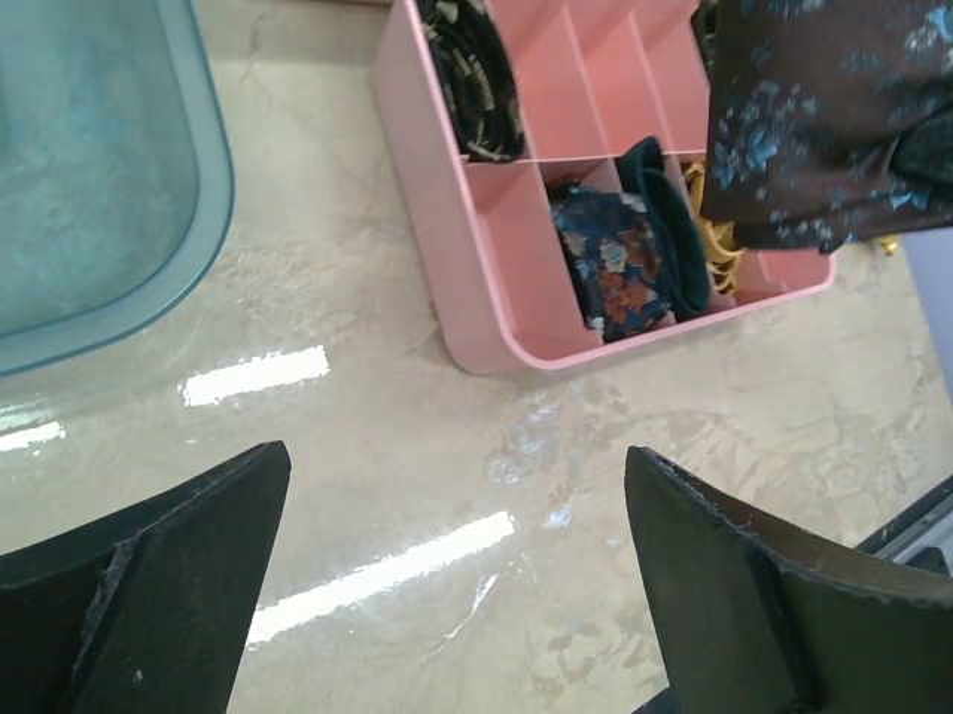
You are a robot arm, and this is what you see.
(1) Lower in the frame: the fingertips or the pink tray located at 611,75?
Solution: the fingertips
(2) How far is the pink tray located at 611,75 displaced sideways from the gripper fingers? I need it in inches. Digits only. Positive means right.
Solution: 4.0
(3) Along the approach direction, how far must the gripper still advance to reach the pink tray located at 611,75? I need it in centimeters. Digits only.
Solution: 35.6
